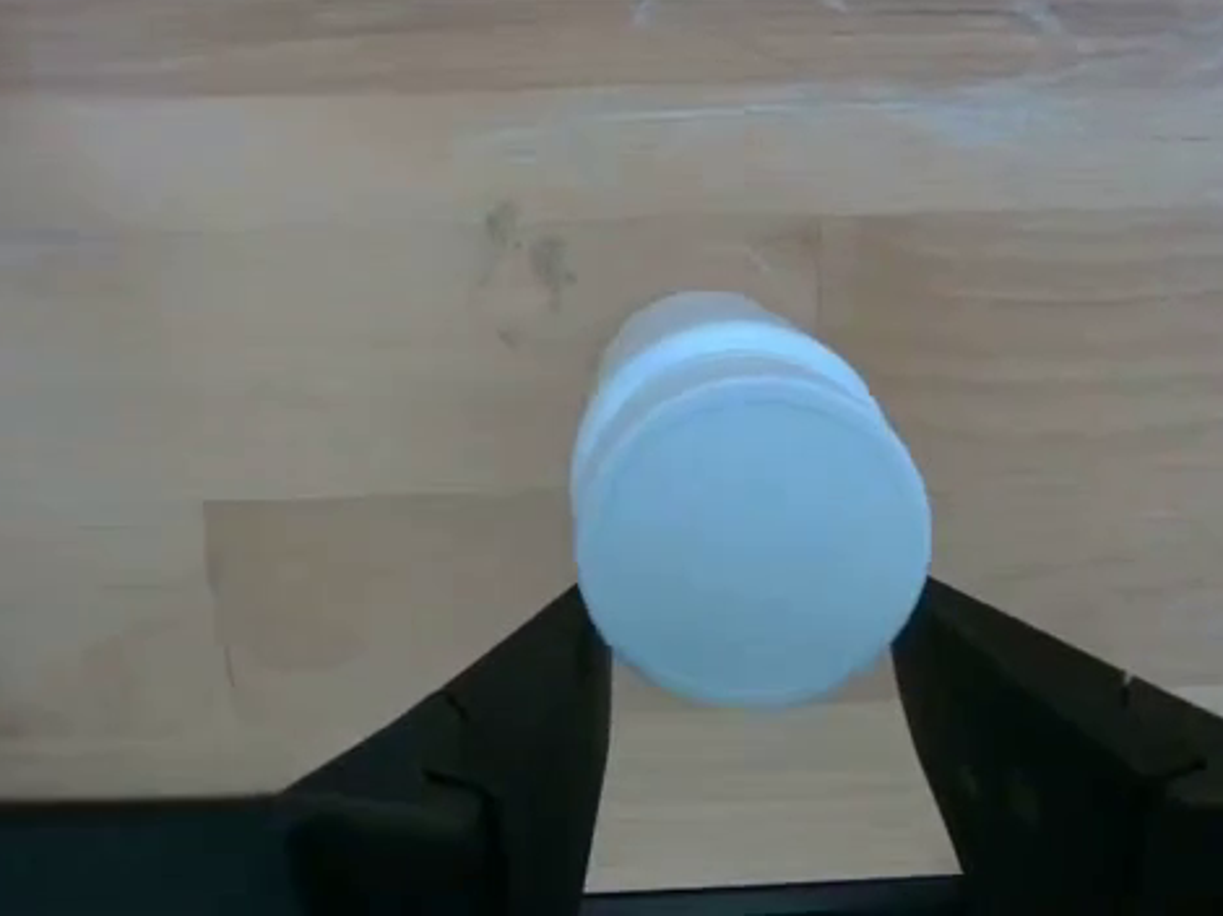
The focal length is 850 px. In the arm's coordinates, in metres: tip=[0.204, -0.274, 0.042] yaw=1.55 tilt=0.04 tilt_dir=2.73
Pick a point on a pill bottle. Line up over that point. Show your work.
Pill bottle: at (753, 529)
Going straight down, the gripper lands at: (745, 602)
Error right in the image ≈ -0.001 m
Error up in the image ≈ 0.018 m
Image right, in the arm's axes = (cos(yaw), sin(yaw)) = (cos(1.55), sin(1.55)) = (0.021, 1.000)
Image up, in the arm's axes = (-sin(yaw), cos(yaw)) = (-1.000, 0.021)
Move = error right × image right + error up × image up = -0.001 × (0.021, 1.000) + 0.018 × (-1.000, 0.021) = (-0.018, -0.001) m
Target = tip + move = (0.204, -0.274) + (-0.018, -0.001) = (0.186, -0.275) m
Distance to move = √((-0.018)² + (-0.001)²) = 0.018 m
Lined up before moving (within 0.02 m)? 0.018 < 0.02, so yes
